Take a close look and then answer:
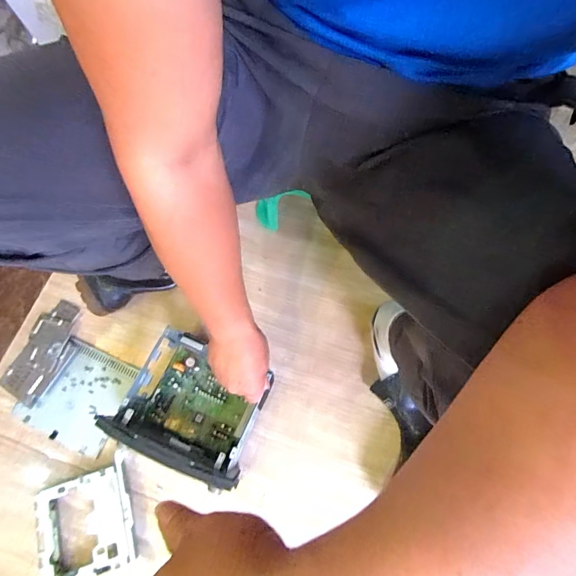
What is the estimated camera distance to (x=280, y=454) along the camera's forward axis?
616 mm

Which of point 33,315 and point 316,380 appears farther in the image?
point 33,315

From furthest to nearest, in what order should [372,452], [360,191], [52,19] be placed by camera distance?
[52,19]
[372,452]
[360,191]

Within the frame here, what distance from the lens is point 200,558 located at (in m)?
0.166

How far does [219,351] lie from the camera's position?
0.460 meters

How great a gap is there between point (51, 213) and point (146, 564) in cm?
54.5

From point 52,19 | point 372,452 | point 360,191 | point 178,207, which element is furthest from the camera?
point 52,19

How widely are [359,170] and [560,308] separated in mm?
243

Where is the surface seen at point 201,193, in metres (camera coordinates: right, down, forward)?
(-0.074, -0.081, 0.317)

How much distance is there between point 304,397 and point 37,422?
458 millimetres

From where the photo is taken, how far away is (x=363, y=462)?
59.7cm

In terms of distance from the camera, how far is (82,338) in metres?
0.692

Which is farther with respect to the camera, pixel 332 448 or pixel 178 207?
pixel 332 448

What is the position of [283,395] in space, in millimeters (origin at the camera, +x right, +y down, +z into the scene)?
(-7, 185, 641)

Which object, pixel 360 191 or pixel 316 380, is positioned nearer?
pixel 360 191

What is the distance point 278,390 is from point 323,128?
444 mm

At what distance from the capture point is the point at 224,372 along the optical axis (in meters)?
0.473

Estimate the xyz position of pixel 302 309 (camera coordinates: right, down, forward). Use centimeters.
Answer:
(2.8, 3.9, 68.7)

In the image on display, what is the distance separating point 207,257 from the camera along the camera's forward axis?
35.4 cm

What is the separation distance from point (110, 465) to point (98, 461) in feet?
0.111

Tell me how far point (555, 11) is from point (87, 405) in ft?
2.531

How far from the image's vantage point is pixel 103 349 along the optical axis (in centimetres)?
68.9

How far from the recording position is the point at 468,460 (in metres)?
0.136
